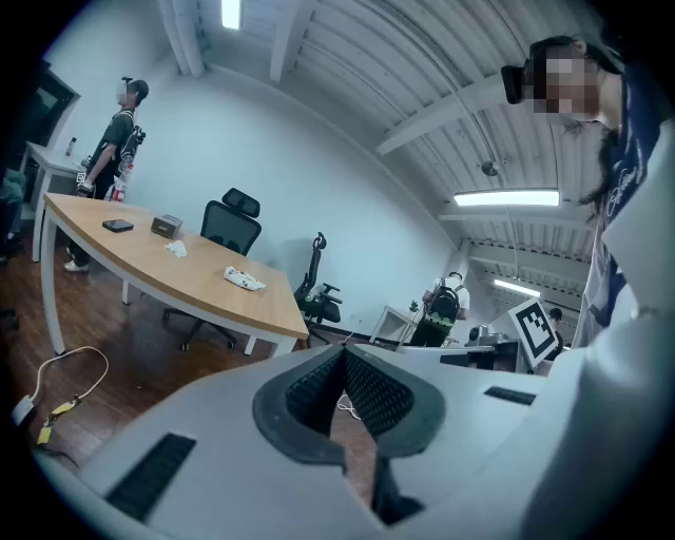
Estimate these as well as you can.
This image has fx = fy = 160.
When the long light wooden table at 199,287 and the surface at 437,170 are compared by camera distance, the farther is the surface at 437,170.
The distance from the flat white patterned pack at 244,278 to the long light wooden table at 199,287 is 0.18 metres.
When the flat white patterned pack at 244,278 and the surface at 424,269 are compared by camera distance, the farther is the surface at 424,269.
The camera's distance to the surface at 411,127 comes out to 1.36 metres.
